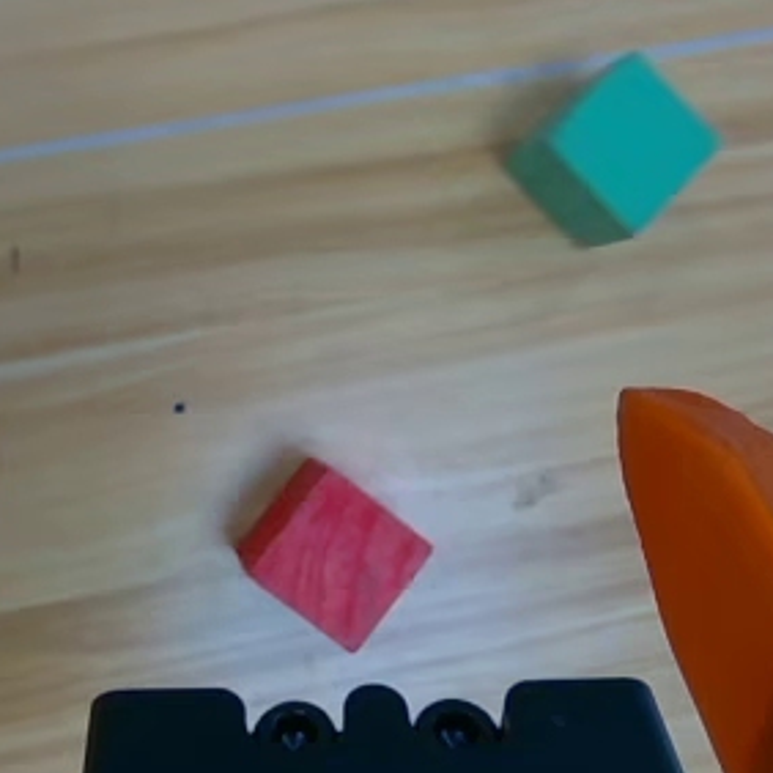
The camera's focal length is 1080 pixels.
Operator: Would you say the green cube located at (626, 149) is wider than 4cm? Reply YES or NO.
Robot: YES
